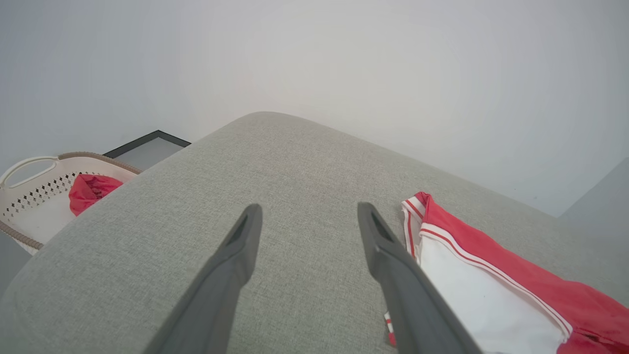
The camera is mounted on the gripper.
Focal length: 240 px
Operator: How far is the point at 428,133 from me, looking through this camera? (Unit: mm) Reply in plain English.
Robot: From the viewpoint of this photo, the point at 428,133 is 671 mm away.
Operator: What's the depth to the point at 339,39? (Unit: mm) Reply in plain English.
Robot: The z-distance from the camera to the point at 339,39 is 610 mm.
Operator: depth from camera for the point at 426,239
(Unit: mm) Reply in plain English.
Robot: In camera coordinates, the point at 426,239 has a depth of 263 mm.
